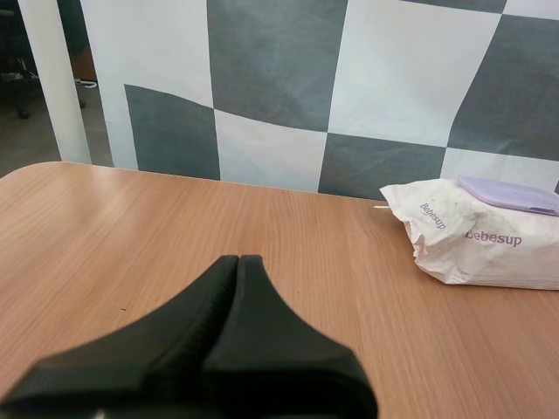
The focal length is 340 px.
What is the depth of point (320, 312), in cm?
28.8
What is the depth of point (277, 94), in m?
0.423
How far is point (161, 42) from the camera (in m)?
0.416
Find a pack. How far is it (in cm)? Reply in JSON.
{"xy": [481, 243], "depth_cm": 30.9}
